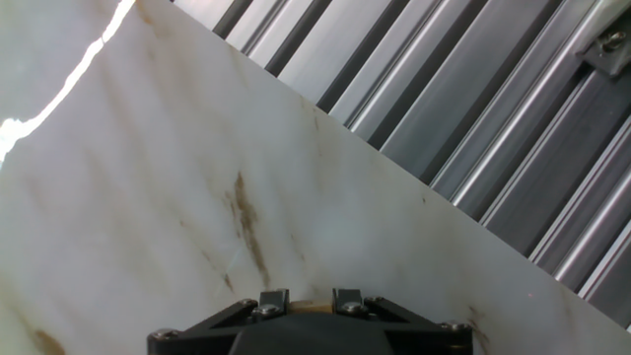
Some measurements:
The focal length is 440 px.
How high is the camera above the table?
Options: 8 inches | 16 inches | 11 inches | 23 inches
11 inches
